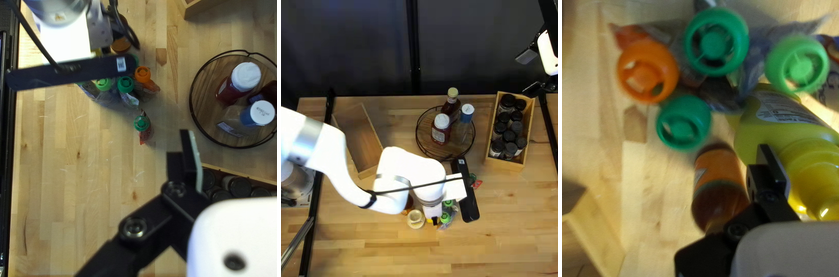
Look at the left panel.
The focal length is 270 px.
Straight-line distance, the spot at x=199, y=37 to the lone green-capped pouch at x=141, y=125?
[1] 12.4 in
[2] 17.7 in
[1]
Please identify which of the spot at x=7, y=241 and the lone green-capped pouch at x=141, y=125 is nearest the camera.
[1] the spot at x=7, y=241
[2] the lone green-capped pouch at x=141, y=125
[2]
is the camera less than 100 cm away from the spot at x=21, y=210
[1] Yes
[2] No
[1]
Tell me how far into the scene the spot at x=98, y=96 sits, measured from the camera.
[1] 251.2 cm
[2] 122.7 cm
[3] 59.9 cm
[3]
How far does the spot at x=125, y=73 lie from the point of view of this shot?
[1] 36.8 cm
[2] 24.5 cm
[1]
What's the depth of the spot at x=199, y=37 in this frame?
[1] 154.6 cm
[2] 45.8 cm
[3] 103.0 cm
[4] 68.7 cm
[4]
